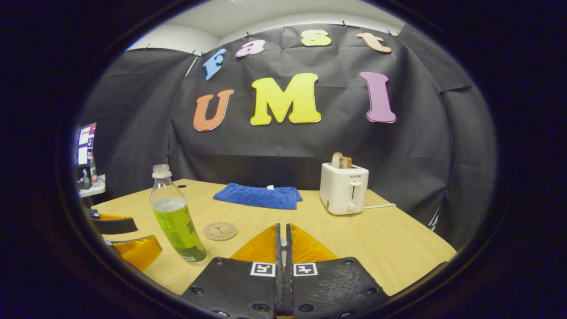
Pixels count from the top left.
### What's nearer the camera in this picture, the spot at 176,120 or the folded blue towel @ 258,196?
the folded blue towel @ 258,196

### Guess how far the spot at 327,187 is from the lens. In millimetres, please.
500 millimetres

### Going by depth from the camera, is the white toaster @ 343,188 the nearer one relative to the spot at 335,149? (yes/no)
yes

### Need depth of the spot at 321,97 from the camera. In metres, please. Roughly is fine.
0.61 metres

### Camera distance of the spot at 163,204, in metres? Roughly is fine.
0.14 metres

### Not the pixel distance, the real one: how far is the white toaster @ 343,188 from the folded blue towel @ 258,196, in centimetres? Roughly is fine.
33 centimetres

